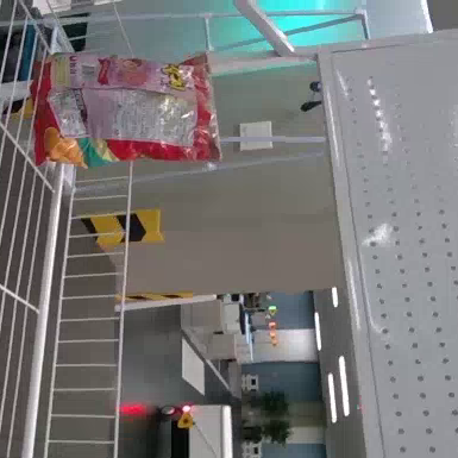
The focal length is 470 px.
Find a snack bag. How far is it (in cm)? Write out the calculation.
Location: (104, 110)
Endpoints: (34, 112), (213, 102)
Apparent size = √((213 − 34)² + (112 − 102)²) = 179 px
Physical size ≈ 21.2 cm
Depth = focal length × physical size / apparent size = 470 × 21.2 / 179 = 55.7 cm
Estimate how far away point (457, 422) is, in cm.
43.0
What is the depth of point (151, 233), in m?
1.751
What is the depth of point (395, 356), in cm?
45.9
